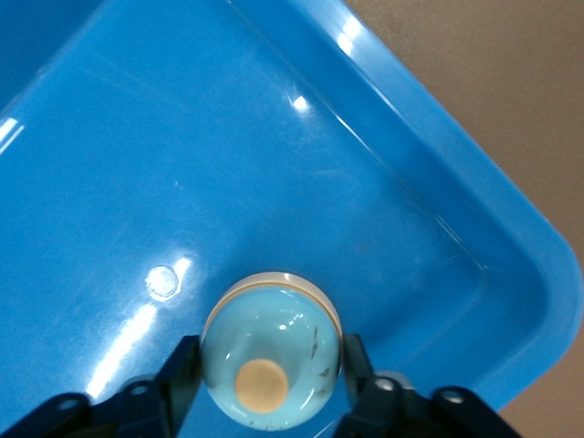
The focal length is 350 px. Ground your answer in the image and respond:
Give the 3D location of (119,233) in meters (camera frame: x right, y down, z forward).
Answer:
(-0.083, 0.006, 0.168)

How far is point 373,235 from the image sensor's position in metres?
0.164

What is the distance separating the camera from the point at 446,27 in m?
0.157

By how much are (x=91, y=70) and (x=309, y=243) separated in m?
0.129

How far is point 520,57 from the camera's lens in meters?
0.156

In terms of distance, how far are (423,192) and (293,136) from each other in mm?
63

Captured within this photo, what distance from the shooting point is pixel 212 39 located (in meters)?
0.159

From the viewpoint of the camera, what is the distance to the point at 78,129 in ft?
0.541

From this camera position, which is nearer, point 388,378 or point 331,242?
point 388,378

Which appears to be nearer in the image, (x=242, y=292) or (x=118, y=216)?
(x=242, y=292)

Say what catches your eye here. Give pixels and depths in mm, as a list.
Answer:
- light-blue bell [271,350]: 130 mm

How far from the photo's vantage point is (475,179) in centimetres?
13.1

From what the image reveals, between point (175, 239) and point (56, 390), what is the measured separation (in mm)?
100

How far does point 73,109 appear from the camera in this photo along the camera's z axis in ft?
0.539

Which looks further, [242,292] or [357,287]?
[357,287]

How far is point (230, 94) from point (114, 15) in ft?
0.212

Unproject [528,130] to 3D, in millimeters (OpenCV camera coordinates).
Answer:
(107, -41, 159)

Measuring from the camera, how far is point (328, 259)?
0.165 metres
